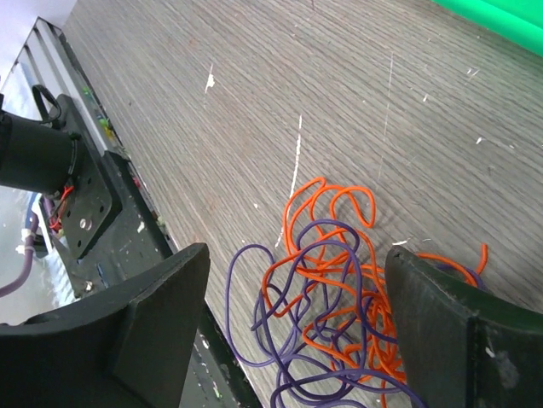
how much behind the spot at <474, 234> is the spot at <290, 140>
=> 7.3 cm.
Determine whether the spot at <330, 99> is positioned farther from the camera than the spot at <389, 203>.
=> Yep.
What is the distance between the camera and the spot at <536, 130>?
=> 14.3 cm.
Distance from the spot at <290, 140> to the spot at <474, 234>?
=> 11.6 cm.
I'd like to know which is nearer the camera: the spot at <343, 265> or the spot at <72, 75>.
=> The spot at <343, 265>.
